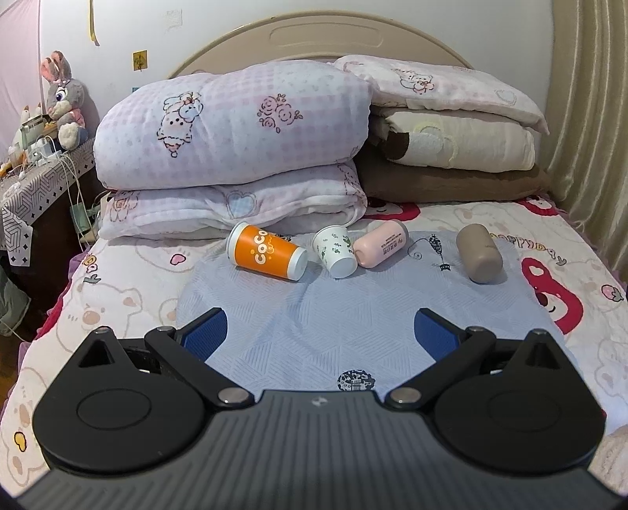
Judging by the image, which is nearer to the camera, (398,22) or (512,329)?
(512,329)

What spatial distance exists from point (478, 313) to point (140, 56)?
144.6 cm

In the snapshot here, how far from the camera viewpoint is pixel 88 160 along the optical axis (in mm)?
993

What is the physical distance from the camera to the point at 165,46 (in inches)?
34.53

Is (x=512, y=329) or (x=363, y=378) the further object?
(x=512, y=329)

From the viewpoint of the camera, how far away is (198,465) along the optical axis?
38mm

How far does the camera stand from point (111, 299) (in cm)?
48.1

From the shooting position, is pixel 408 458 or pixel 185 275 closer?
pixel 408 458

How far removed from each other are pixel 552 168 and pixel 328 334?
4.335 feet

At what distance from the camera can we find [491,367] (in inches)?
3.09

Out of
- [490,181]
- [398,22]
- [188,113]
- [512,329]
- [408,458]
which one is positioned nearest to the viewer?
[408,458]

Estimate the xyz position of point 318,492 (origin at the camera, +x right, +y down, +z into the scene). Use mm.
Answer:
(0, 41, 35)

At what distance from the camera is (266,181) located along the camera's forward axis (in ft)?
2.032

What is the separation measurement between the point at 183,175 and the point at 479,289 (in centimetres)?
63.0

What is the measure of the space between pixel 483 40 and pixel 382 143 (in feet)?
2.725

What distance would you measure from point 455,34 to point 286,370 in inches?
50.77

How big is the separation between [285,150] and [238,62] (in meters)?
0.626

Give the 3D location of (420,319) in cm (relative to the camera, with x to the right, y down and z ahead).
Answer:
(4.9, 3.7, 13.1)

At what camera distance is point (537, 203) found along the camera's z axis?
0.757 meters

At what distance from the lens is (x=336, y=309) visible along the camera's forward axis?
18.58 inches

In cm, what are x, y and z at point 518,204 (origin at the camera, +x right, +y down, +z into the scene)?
(63.0, -11.7, 76.0)

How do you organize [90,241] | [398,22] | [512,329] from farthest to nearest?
[90,241], [398,22], [512,329]

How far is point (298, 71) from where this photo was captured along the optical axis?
0.550 meters
